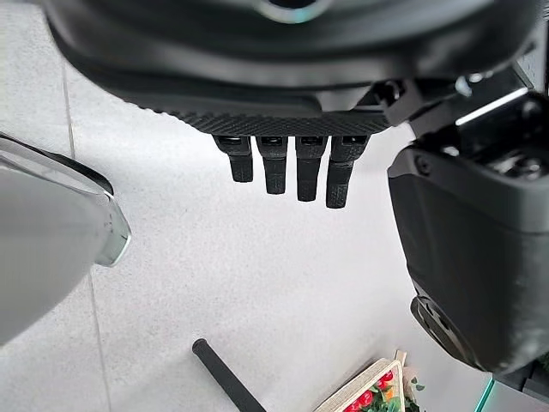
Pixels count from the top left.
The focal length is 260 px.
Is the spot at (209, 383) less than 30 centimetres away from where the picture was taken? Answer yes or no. no
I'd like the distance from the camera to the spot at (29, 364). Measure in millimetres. That's 414 millimetres.
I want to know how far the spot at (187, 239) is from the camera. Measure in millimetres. Approximately 566 millimetres.
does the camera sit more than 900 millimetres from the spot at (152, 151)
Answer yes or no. no
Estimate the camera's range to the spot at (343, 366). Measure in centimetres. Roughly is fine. It's about 99 centimetres away.
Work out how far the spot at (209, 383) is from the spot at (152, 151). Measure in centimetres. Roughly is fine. Straight line: 55 centimetres.
